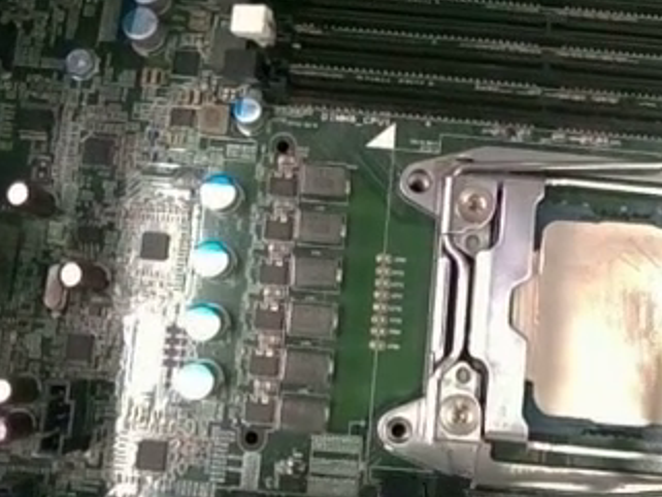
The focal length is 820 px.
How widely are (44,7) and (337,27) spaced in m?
0.071

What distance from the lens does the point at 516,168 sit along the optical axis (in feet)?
0.605

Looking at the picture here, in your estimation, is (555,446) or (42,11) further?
(42,11)

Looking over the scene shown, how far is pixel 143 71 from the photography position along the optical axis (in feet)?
0.632

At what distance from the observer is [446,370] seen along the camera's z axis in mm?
180

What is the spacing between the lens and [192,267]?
0.590 feet

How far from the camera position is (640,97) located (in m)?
0.188

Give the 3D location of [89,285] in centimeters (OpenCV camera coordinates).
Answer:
(-5.2, 0.8, 18.1)

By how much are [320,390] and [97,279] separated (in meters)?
0.055

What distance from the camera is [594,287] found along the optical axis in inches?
6.97

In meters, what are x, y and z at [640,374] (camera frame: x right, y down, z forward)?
(0.067, 0.027, 0.174)

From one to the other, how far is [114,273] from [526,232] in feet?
0.306

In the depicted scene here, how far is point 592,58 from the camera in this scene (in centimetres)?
18.7

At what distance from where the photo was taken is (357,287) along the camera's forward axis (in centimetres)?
18.6

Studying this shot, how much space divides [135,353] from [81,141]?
0.167 feet

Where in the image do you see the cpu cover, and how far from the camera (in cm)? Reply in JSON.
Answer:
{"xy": [471, 304], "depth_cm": 18.0}
